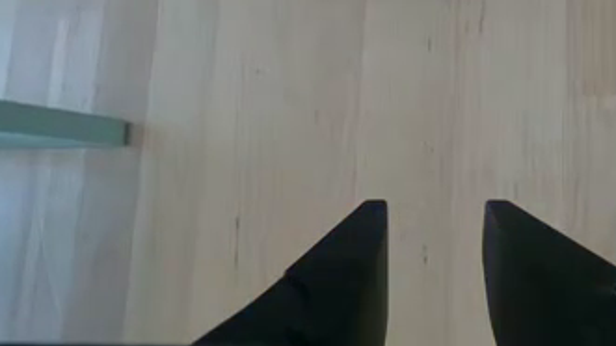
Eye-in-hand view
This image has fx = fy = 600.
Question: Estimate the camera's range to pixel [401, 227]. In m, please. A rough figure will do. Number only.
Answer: 0.26

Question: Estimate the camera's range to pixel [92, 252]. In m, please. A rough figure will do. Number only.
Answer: 0.37

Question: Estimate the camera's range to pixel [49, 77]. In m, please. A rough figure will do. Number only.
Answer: 0.41

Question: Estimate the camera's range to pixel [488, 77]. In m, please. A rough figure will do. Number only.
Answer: 0.25

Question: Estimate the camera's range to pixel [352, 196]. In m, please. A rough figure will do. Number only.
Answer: 0.28

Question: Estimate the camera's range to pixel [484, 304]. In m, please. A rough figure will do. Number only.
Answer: 0.24

